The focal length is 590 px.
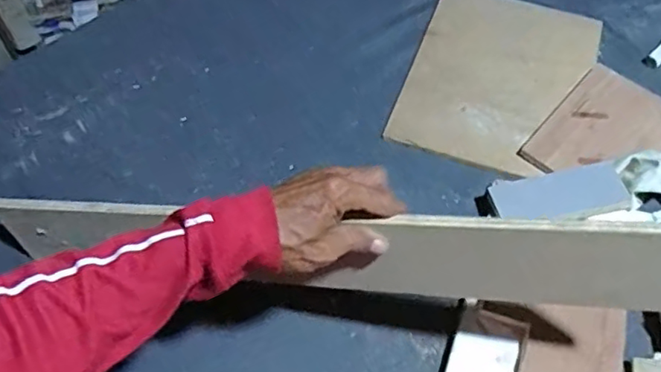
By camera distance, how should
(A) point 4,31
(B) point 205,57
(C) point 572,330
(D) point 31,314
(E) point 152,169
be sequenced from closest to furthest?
(D) point 31,314
(C) point 572,330
(E) point 152,169
(B) point 205,57
(A) point 4,31

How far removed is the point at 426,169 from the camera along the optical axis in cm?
72.9

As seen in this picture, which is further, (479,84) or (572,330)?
(479,84)

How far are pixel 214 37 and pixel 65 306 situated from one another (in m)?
0.528

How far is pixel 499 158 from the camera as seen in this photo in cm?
72.5

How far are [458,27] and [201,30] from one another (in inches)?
14.56

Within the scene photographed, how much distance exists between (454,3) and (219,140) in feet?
1.349

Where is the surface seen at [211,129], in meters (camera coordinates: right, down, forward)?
(-0.150, -0.072, 0.758)

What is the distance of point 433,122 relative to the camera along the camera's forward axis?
29.66 inches

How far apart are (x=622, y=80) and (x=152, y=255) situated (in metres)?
0.662

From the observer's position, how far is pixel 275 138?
0.743m

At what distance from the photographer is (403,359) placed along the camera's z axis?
0.599 meters

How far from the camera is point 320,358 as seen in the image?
0.599 meters

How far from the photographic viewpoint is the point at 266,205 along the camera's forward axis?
429mm

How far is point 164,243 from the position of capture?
413 mm

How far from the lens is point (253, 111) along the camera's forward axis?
764mm

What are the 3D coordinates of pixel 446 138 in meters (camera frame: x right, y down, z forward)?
(0.147, -0.060, 0.742)

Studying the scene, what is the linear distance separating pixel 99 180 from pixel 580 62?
2.090 feet

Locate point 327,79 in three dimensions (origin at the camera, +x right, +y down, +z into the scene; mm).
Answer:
(-4, -143, 796)

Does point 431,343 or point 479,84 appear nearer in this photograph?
point 431,343

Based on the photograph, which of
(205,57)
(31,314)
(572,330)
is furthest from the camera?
(205,57)

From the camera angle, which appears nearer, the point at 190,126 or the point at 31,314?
the point at 31,314

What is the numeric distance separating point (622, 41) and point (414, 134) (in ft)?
1.229
